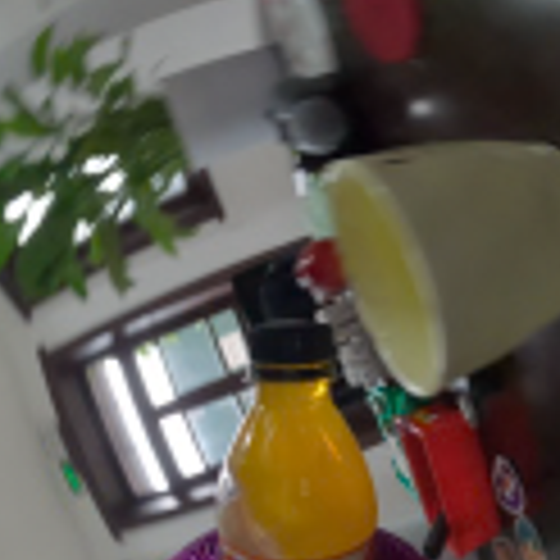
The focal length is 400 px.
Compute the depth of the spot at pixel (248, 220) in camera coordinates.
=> I'd estimate 11.6 feet.
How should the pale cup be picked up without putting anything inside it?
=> Grip it around its outer sides.
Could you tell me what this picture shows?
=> A blurry, tilted indoor view shows a bottle of orange liquid and a pale cup in front of assorted items, with green leaves and dark-framed windows in the background.
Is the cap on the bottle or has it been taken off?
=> It is on.
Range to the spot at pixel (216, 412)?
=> Approximately 11.6 feet.
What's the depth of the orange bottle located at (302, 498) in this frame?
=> It's 0.3 feet away.
